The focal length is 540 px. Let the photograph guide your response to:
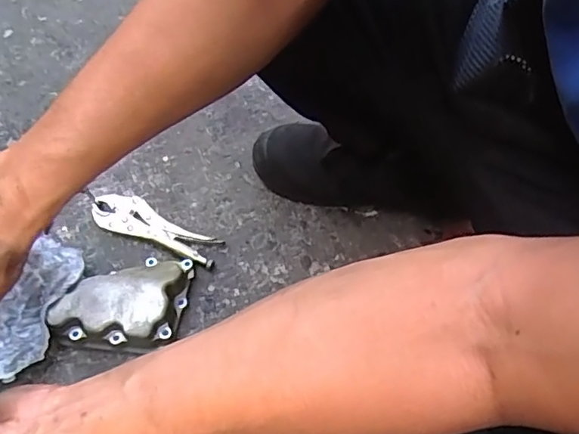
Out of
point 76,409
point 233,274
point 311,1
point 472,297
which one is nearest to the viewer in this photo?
point 472,297

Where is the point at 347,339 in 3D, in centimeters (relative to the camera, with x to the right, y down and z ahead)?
(2.8, 6.0, 26.8)

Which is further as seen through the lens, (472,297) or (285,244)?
(285,244)

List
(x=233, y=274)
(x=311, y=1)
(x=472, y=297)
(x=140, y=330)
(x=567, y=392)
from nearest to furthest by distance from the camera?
1. (x=567, y=392)
2. (x=472, y=297)
3. (x=311, y=1)
4. (x=140, y=330)
5. (x=233, y=274)

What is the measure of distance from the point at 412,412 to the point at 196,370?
11.9 cm

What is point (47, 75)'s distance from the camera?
818 millimetres

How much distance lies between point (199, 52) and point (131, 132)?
69 mm

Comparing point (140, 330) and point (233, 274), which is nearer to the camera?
point (140, 330)

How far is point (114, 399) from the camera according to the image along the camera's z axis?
31.7cm

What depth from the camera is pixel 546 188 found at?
1.296ft

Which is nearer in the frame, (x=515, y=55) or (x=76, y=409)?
(x=76, y=409)

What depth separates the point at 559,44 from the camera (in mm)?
302

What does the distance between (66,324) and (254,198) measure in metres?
0.271

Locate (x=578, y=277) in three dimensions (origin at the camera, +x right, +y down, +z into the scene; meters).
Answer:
(0.115, 0.024, 0.216)

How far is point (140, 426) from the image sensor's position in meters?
0.304

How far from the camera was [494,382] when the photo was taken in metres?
0.236

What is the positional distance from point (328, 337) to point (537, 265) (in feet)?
0.339

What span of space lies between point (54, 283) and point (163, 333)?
0.457 feet

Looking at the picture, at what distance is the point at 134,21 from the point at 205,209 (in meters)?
0.377

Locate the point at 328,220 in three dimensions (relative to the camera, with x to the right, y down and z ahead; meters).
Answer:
(0.050, 0.004, 0.693)

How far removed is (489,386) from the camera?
0.781 ft

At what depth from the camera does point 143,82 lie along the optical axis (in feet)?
1.131

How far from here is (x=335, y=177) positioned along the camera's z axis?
0.654 metres
